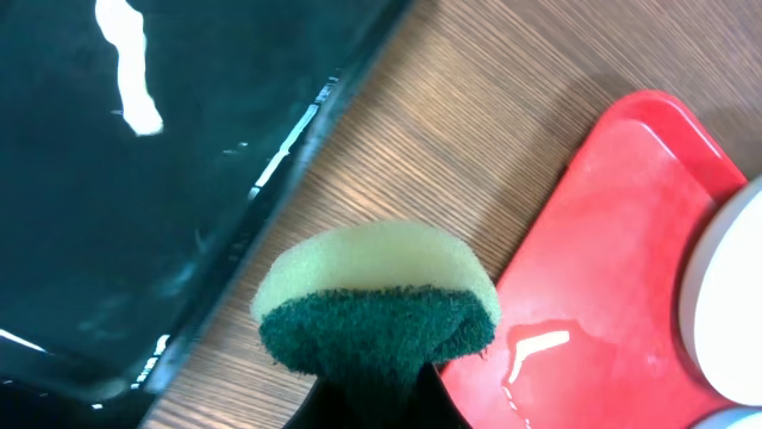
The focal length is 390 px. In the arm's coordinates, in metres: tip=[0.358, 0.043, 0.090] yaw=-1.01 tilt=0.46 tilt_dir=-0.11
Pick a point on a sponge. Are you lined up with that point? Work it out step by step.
Sponge: at (374, 304)
Where the gripper would land: (319, 264)
Gap right in the image ≈ -0.008 m (measured parallel to the ground, though from here the point appears right of the landing spot)
Gap up in the image ≈ 0.021 m (measured parallel to the ground, though from here the point appears below the landing spot)
Image right, in the arm's axes = (cos(yaw), sin(yaw)) = (cos(-1.01), sin(-1.01)) = (0.532, -0.847)
Image up, in the arm's axes = (-sin(yaw), cos(yaw)) = (0.847, 0.532)
Move = gap right * image right + gap up * image up = -0.008 * (0.532, -0.847) + 0.021 * (0.847, 0.532) = (0.014, 0.018) m
New position = tip + move = (0.358, 0.043) + (0.014, 0.018) = (0.372, 0.061) m
Distance to move = sqrt(0.014^2 + 0.018^2) = 0.023 m
Lined up (within 0.02 m)? 0.023 >= 0.02, so no
